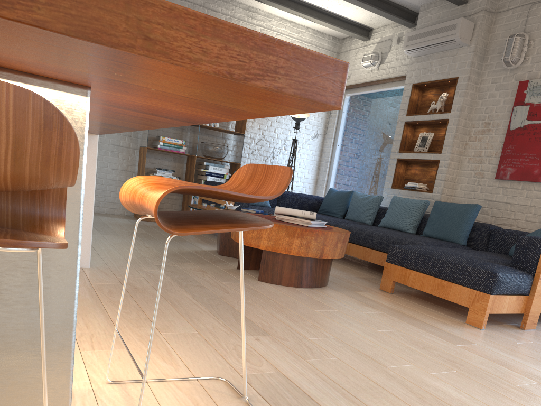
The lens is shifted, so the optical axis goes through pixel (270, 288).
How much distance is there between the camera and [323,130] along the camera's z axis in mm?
7388

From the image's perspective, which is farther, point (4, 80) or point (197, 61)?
point (4, 80)

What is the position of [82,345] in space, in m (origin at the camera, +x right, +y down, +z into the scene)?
(-0.73, 0.22, 1.78)

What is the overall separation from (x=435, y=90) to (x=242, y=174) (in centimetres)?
494

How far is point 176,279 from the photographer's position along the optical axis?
308cm

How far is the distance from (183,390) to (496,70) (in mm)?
4955

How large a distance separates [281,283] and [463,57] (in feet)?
11.6

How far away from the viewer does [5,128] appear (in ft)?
1.46

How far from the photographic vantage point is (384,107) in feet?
21.0

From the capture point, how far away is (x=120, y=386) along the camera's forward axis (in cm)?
150

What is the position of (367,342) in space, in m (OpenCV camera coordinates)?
(0.50, 0.28, 2.37)

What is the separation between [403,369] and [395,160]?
433cm

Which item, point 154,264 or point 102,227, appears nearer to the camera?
point 154,264

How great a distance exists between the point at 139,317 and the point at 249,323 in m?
0.55

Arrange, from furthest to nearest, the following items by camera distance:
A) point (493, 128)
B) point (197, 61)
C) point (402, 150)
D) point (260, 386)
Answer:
point (402, 150)
point (493, 128)
point (260, 386)
point (197, 61)

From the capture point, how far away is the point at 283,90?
70 cm

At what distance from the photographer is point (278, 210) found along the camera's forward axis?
3548 millimetres

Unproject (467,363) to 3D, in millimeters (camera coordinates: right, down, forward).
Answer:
(978, 372, 2282)

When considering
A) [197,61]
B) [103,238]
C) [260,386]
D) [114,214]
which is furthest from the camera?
[114,214]

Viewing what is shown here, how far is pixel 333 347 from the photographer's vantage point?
2214 mm

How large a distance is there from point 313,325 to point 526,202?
318 centimetres

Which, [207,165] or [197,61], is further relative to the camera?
[207,165]

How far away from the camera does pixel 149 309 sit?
2.36 m
